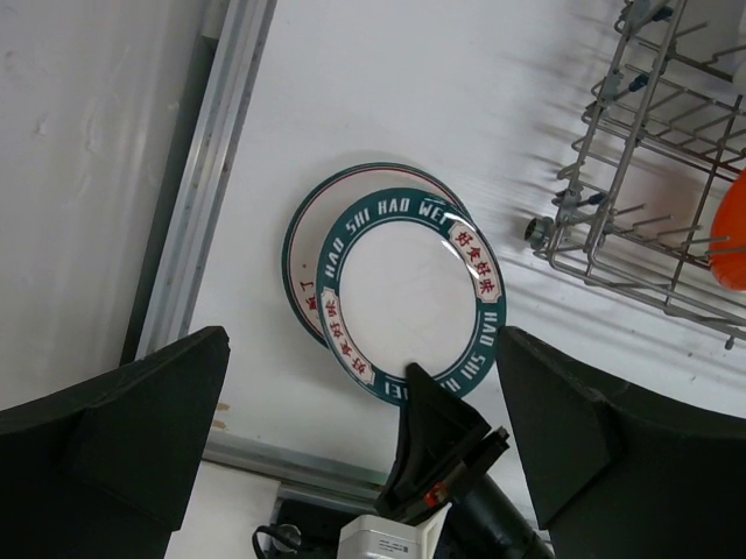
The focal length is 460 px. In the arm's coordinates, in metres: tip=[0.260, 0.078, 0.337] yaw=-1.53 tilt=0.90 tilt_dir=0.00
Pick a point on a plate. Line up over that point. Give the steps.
Plate: pixel (410, 291)
Going straight down, the gripper lands at: (356, 307)
Error right in the image ≈ 0.051 m
Error up in the image ≈ 0.014 m
Image right, in the arm's axes = (cos(yaw), sin(yaw)) = (cos(-1.53), sin(-1.53)) = (0.041, -0.999)
Image up, in the arm's axes = (-sin(yaw), cos(yaw)) = (0.999, 0.041)
Move = error right · image right + error up · image up = 0.051 · (0.041, -0.999) + 0.014 · (0.999, 0.041) = (0.016, -0.050) m
Goal = tip + move = (0.260, 0.078) + (0.016, -0.050) = (0.276, 0.028) m
Length of the move = √(0.016² + (-0.050)²) = 0.052 m
Lined up already (within 0.02 m)? 0.052 ≥ 0.02, so no
